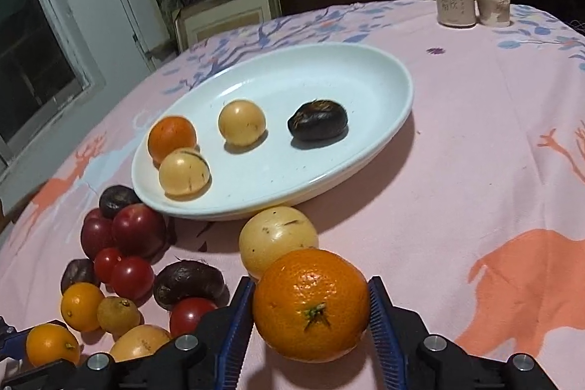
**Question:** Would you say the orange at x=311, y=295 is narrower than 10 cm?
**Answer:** Yes.

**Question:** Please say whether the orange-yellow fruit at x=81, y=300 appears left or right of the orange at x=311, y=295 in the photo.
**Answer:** Left.

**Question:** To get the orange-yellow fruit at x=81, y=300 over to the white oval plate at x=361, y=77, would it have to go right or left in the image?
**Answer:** Right.

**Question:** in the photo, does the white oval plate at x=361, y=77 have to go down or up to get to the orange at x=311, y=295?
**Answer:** Down.

